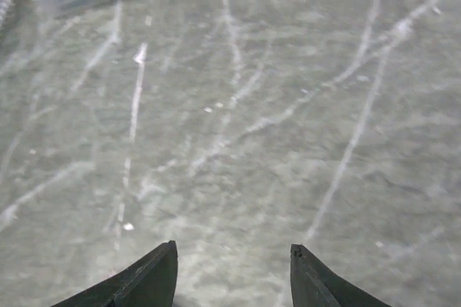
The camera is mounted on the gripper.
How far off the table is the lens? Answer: 29.1 cm
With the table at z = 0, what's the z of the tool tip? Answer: 14.5 cm
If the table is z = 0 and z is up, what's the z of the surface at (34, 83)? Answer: 0.0 cm
